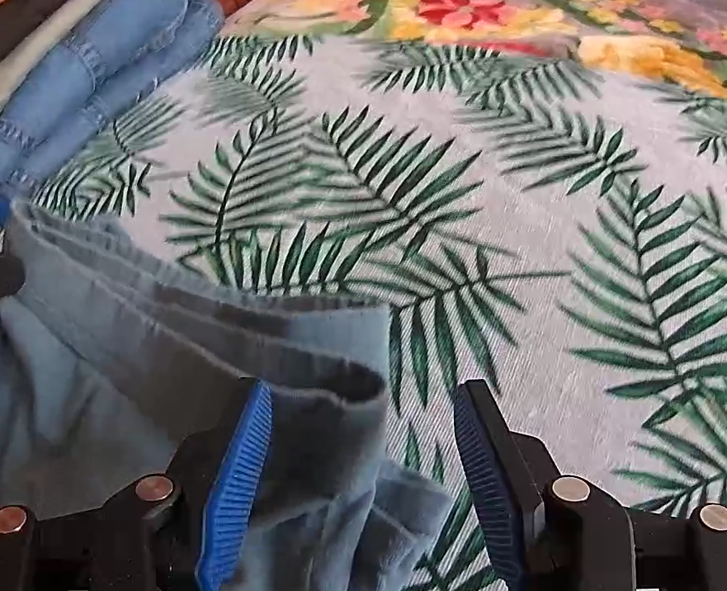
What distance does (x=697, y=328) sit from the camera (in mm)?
172

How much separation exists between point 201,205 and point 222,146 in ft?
0.175

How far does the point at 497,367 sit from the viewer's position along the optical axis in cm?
17.9

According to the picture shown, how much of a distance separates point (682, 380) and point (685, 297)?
0.126ft

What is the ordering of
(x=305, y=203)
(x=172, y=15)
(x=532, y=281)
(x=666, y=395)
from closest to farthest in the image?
(x=666, y=395) → (x=532, y=281) → (x=305, y=203) → (x=172, y=15)

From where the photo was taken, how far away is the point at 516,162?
9.77 inches

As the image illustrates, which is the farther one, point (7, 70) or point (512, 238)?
point (7, 70)

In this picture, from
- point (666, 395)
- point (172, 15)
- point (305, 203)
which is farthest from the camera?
point (172, 15)

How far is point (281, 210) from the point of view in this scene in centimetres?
25.4

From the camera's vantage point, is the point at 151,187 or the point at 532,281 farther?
the point at 151,187

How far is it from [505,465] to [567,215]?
0.533 feet

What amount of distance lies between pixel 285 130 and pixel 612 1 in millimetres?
1268

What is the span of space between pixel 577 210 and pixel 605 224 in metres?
0.014

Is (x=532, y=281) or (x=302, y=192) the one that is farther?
(x=302, y=192)

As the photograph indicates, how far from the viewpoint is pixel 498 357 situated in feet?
0.593

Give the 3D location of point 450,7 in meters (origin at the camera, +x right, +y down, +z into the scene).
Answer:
(0.213, -0.692, 1.144)

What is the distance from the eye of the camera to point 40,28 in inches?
11.28

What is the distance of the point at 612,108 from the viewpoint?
0.878 feet

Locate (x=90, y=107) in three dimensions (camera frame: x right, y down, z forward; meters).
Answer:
(-0.202, -0.137, 0.341)

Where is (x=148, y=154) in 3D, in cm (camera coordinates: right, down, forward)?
(-13.8, -9.0, 31.6)

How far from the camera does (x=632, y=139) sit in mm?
247

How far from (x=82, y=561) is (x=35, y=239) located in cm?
16.8

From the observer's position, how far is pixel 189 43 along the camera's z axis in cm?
39.8
